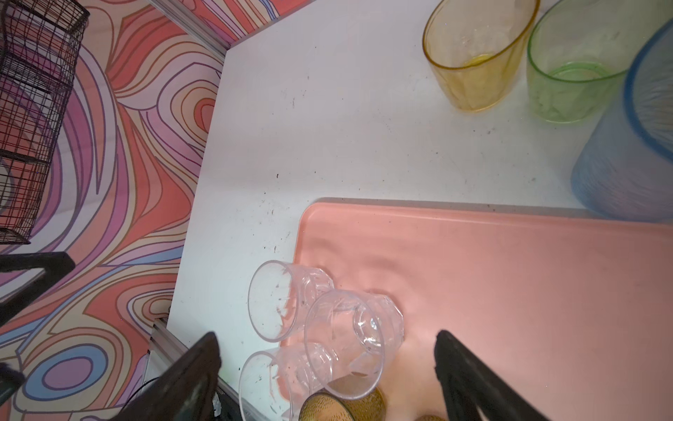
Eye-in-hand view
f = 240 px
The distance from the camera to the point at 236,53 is 24.9 inches.
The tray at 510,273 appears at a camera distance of 8.9 inches.
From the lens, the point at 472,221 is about 9.9 inches away.
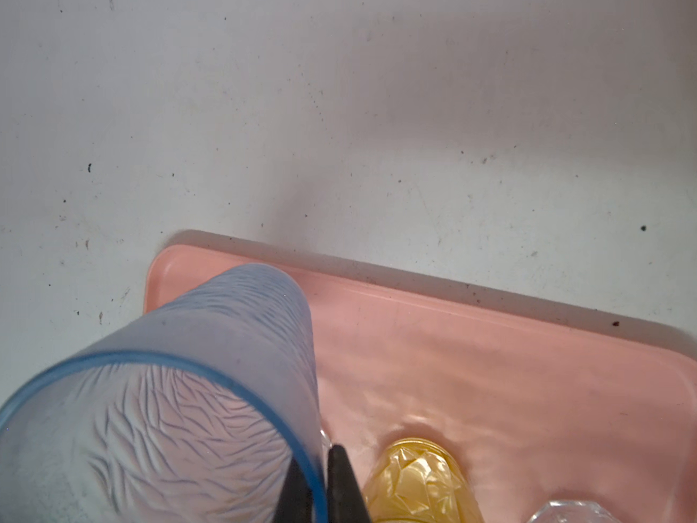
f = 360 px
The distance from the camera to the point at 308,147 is 10.4 inches.
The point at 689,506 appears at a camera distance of 8.9 inches.
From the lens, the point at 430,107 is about 9.7 inches away.
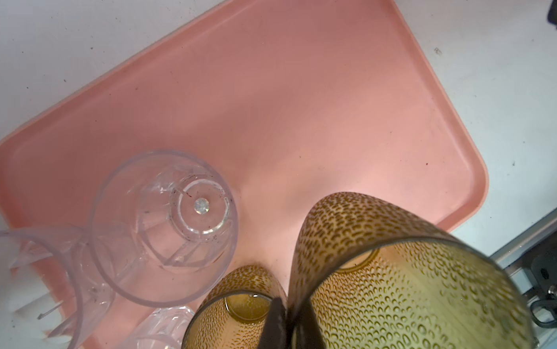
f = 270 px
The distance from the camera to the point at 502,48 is 9.7 inches.
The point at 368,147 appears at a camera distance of 9.6 inches.
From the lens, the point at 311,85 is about 9.5 inches away.
